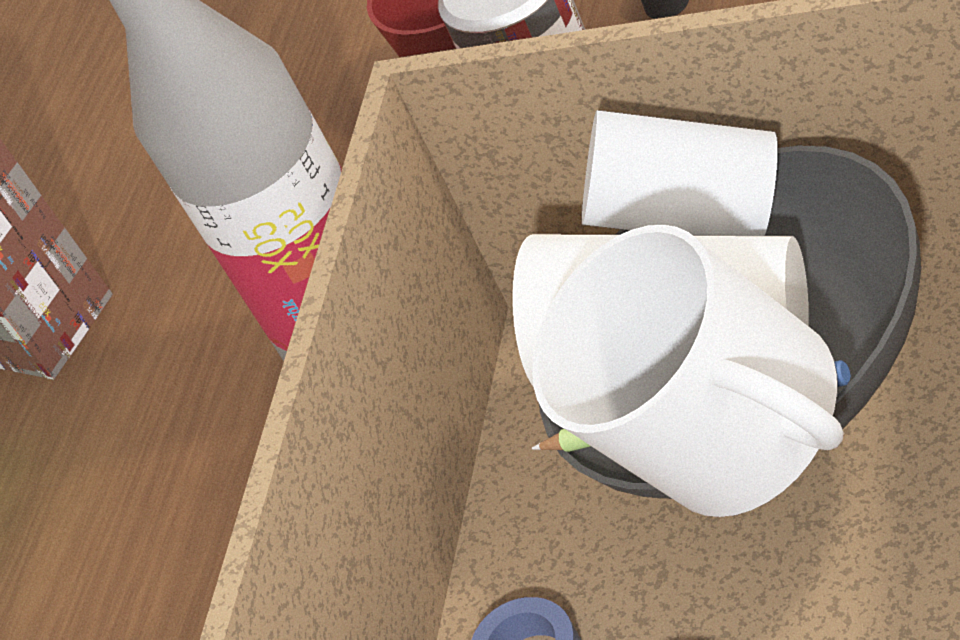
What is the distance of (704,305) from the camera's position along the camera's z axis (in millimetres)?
763

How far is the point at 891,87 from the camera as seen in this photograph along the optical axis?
85.1 centimetres

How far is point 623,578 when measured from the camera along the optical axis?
0.88 meters

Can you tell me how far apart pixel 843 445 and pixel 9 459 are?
1.526 feet

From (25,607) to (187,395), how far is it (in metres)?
0.14

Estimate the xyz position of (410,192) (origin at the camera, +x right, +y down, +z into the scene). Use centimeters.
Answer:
(-3.2, -5.9, 90.7)

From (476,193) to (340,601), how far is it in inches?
9.36

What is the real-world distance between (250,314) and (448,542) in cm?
23.1

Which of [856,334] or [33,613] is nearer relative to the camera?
[856,334]

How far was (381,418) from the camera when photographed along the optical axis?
855 mm

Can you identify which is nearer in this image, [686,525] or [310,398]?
[310,398]

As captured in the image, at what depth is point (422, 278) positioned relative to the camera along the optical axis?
91.2cm

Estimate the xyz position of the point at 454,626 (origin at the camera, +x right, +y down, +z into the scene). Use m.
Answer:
(-0.012, 0.140, 0.891)

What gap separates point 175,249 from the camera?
45.01 inches

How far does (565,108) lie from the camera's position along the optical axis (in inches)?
35.24

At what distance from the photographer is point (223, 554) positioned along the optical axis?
0.97 metres

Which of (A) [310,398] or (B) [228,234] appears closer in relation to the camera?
(A) [310,398]
